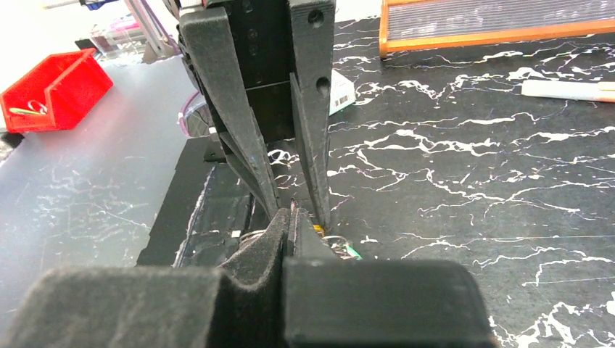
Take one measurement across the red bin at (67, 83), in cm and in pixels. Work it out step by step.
Actual size: about 20.0 cm
Edge pixels: (10, 132), (97, 63)
Size in pixels = sqrt((97 - 10)^2 + (132 - 63)^2) = 111 px
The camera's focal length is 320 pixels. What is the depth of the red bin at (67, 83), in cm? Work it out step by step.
Depth = focal length * actual size / size in pixels = 320 * 20.0 / 111 = 57.7 cm
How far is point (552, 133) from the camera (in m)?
0.351
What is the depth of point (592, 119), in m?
0.353
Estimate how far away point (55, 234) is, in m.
0.412
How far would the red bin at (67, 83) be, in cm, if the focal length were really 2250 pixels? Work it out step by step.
Depth = focal length * actual size / size in pixels = 2250 * 20.0 / 111 = 405.4 cm
